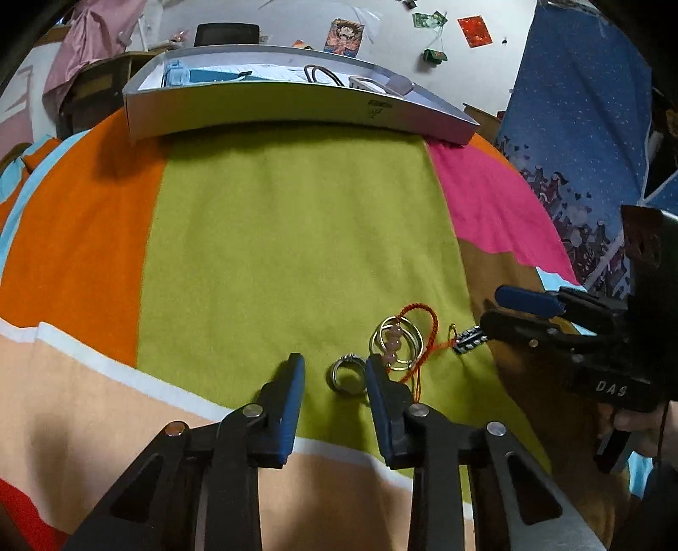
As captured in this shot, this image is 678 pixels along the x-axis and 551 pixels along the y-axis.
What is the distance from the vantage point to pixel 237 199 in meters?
0.136

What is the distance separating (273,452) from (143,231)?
4.78 inches

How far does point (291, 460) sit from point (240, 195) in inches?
5.47

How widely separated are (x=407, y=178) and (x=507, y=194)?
6.77 inches

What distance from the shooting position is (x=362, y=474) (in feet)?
0.286

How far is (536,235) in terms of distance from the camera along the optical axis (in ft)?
0.864

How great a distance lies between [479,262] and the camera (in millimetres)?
190

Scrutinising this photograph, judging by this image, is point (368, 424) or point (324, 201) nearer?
point (368, 424)

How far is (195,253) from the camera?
116mm

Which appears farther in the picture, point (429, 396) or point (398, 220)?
point (398, 220)

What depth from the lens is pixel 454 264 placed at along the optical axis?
18.2 centimetres

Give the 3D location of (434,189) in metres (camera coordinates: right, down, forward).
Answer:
(0.084, -0.090, 0.196)

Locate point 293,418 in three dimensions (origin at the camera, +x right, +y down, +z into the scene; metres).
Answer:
(-0.014, 0.042, 0.083)

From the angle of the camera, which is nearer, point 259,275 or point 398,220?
point 259,275

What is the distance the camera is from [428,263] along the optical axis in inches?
6.93

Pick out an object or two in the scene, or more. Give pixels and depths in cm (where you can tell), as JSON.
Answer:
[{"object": "silver ring", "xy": [346, 374]}, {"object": "grey tray", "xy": [297, 106], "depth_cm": 14.0}]

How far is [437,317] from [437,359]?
2.9 cm

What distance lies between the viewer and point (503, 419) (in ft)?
0.414
